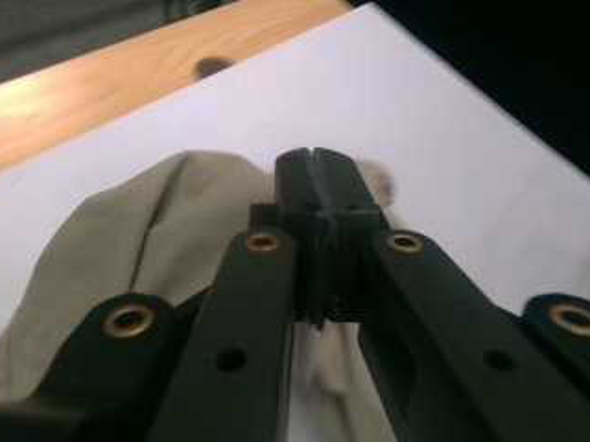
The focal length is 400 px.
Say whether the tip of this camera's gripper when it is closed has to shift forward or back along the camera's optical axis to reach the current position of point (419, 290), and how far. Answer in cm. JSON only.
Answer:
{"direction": "back", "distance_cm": 4.1}

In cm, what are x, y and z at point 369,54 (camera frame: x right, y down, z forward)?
(8.8, -19.7, 47.4)

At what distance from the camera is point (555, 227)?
41.4 cm

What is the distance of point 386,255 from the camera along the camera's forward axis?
0.077 meters

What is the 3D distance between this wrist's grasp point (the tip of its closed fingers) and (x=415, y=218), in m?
0.280

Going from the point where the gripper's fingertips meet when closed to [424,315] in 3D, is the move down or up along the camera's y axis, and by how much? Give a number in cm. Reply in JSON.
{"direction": "down", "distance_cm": 1.9}

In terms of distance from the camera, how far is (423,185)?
39.0 cm

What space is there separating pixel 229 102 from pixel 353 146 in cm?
12.5

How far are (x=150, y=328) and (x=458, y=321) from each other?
0.047m

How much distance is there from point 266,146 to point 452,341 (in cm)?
31.7

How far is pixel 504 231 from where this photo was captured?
0.392 metres

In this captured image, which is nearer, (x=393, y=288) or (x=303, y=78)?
(x=393, y=288)

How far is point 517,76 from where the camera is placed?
22.18 inches

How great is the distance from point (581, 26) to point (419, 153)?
11.45 inches

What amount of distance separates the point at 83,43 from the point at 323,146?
141.5cm

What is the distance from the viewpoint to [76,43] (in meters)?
1.397

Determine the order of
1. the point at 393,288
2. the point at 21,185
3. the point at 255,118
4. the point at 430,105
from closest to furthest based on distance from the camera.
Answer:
the point at 393,288 < the point at 21,185 < the point at 255,118 < the point at 430,105

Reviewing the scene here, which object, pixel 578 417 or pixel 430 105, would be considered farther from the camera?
pixel 430 105

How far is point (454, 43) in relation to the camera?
1.949 ft

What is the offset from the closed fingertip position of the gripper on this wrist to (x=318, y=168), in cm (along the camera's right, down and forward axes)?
(0.5, -1.0, 0.4)

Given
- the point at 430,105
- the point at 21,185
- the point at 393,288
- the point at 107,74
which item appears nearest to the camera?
the point at 393,288

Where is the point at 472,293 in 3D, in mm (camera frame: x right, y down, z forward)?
(29, 12, 67)

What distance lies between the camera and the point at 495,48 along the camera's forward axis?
1.850ft

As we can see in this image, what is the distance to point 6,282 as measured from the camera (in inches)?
9.98

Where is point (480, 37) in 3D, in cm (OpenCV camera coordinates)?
(26.1, -25.9, 56.9)

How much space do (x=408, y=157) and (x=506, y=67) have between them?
0.290m

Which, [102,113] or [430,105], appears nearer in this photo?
[102,113]
